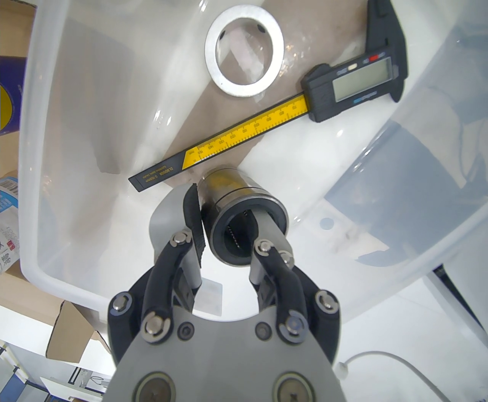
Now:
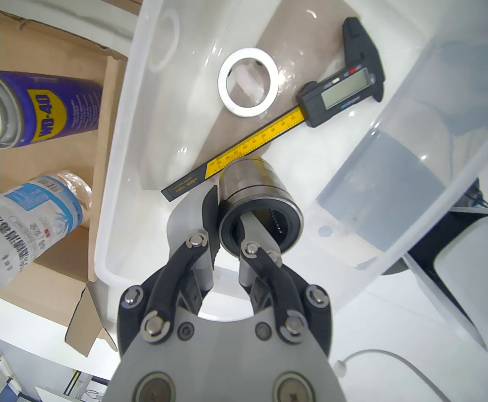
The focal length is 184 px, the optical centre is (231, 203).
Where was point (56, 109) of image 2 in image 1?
[2, 100]
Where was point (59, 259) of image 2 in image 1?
hidden
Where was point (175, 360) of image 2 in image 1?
on the gripper
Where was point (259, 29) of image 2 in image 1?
out of view
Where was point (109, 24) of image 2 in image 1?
out of view
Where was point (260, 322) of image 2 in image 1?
on the gripper
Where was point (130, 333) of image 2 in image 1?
on the gripper
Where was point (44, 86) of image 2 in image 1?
out of view
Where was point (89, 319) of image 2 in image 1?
[75, 328]
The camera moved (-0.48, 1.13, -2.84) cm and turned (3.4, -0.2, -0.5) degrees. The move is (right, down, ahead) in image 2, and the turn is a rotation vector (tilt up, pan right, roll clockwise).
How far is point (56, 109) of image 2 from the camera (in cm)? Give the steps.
In image 1: (2, 100)
Lens distortion: too large to triangulate
Depth by eye: about 11.0 cm
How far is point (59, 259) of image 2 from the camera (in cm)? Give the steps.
In image 1: hidden, so can't triangulate
Depth by eye: about 19.3 cm
